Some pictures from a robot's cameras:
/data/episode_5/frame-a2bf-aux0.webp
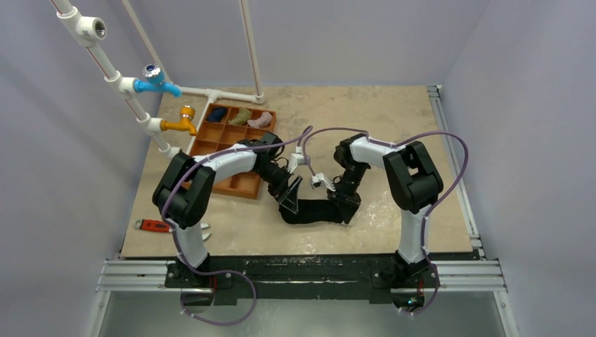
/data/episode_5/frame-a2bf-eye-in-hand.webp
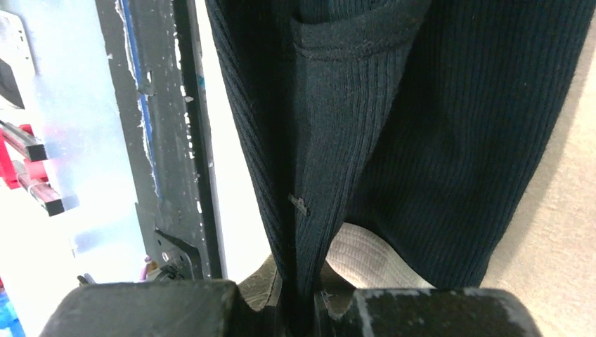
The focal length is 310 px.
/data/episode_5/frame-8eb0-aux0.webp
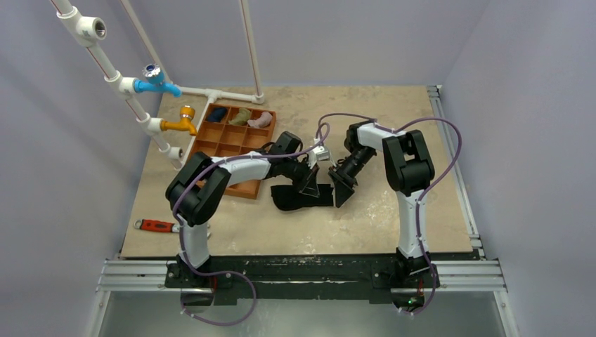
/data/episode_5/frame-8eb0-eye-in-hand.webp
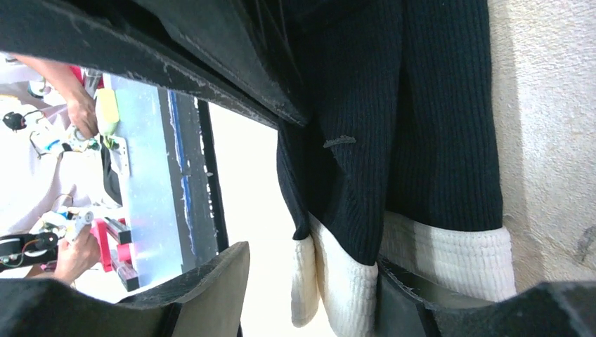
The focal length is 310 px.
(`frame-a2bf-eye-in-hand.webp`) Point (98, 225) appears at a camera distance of 47.1 centimeters.
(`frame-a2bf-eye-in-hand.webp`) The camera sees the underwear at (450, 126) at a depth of 10.5 centimeters.
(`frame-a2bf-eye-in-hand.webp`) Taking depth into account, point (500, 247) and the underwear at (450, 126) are 4.8 centimeters apart.
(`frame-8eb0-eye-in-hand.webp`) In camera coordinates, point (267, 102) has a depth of 9.2 centimeters.
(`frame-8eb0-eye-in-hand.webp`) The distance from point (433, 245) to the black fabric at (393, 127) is 4.4 centimeters.
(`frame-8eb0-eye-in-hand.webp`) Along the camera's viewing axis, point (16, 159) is 83.5 centimeters out.
